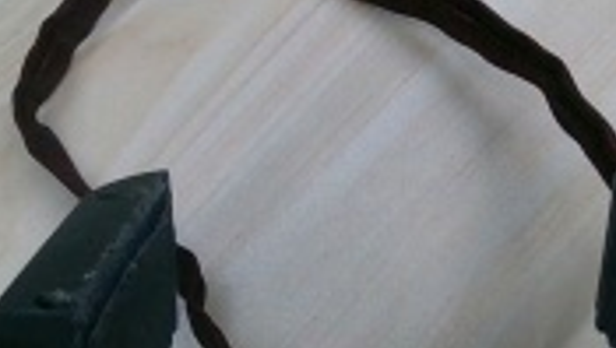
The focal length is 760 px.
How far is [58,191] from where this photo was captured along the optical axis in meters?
0.181

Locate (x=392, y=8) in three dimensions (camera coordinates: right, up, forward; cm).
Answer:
(2.1, 4.1, 19.0)

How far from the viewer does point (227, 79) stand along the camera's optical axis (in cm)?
18.9

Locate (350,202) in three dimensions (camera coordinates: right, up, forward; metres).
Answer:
(0.009, -0.006, 0.170)

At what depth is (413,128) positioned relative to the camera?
0.176m

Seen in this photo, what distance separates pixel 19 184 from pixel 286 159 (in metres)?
0.065

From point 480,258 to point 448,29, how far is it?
0.058 m

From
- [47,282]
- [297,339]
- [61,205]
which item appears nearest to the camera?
[47,282]

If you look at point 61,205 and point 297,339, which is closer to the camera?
point 297,339

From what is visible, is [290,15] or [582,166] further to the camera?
[290,15]

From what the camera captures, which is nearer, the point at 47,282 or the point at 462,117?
the point at 47,282

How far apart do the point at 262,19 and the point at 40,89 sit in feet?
0.191

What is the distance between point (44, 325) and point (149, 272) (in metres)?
0.021

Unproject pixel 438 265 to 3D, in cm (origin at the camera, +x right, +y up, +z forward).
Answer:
(2.8, -1.9, 16.2)

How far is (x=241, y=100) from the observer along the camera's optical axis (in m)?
0.185

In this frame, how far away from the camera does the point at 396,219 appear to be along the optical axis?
167 millimetres

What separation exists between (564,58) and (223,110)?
82 mm

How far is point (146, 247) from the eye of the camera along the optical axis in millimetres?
88

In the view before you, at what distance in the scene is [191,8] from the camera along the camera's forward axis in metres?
0.200

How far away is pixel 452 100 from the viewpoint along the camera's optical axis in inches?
7.02

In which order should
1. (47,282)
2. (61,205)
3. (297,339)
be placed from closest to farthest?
(47,282), (297,339), (61,205)

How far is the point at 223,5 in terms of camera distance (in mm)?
199
